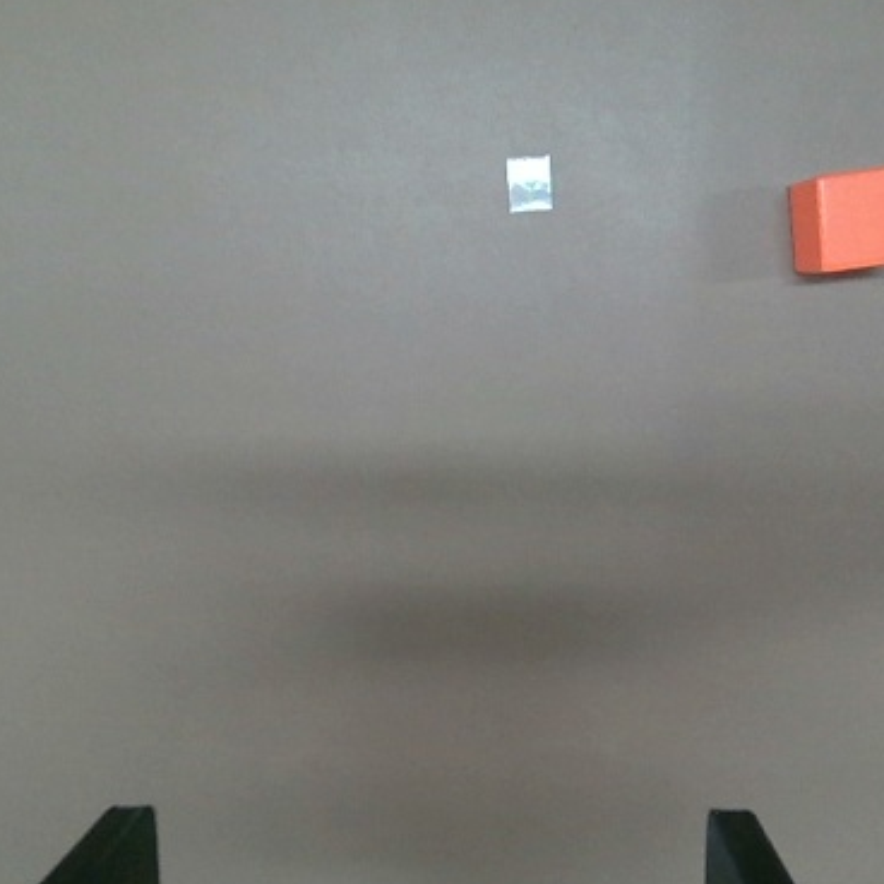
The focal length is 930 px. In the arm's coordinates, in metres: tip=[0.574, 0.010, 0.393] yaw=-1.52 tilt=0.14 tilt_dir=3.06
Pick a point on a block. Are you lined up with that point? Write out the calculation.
Block: pixel (851, 217)
Spot straight below the gripper: (487, 434)
Gap right in the image ≈ 0.193 m
Gap up in the image ≈ 0.118 m
Image right, in the arm's axes = (cos(yaw), sin(yaw)) = (cos(-1.52), sin(-1.52)) = (0.051, -0.999)
Image up, in the arm's axes = (-sin(yaw), cos(yaw)) = (0.999, 0.051)
Move = gap right * image right + gap up * image up = 0.193 * (0.051, -0.999) + 0.118 * (0.999, 0.051) = (0.128, -0.187) m
New position = tip + move = (0.574, 0.010) + (0.128, -0.187) = (0.702, -0.177) m
Length of the move = sqrt(0.128^2 + (-0.187)^2) = 0.227 m
Lined up (within 0.02 m)? 0.227 >= 0.02, so no
